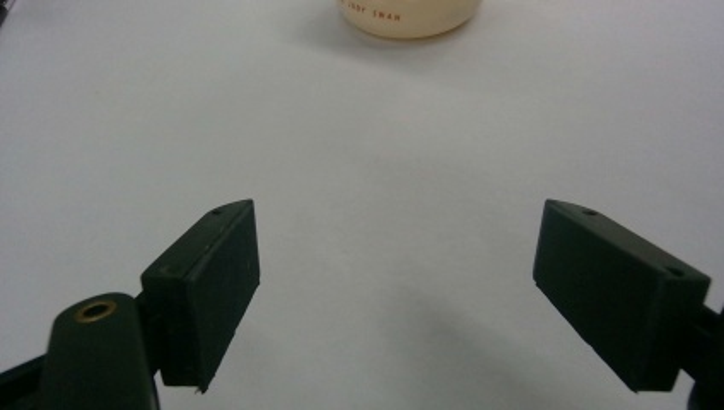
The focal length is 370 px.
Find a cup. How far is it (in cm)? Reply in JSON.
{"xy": [410, 19], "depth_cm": 22.5}
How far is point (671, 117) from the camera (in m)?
0.19
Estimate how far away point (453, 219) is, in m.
0.16
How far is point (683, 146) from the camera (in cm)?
17.6
